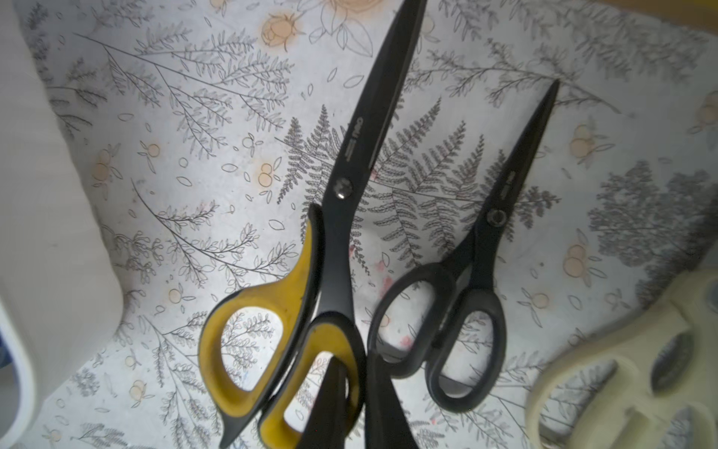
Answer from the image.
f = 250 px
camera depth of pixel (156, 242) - 16.5 centimetres.
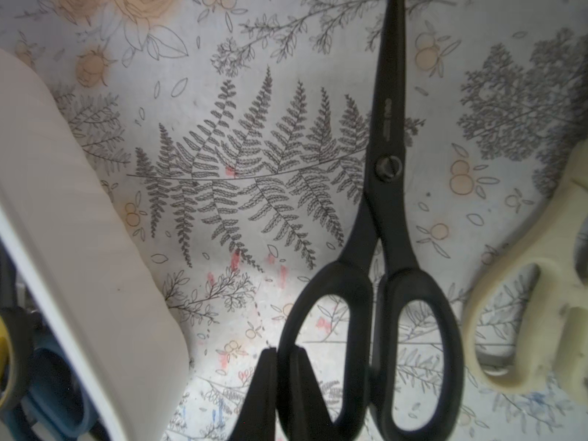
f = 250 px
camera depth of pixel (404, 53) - 11.2 centimetres.
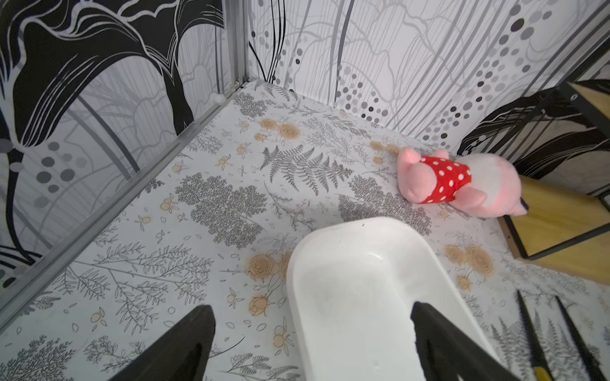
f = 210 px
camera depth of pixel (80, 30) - 21.1 centimetres.
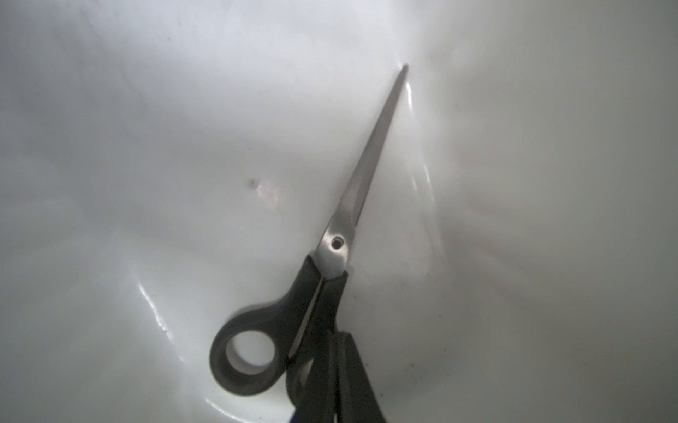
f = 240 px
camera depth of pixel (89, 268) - 8.1 centimetres.
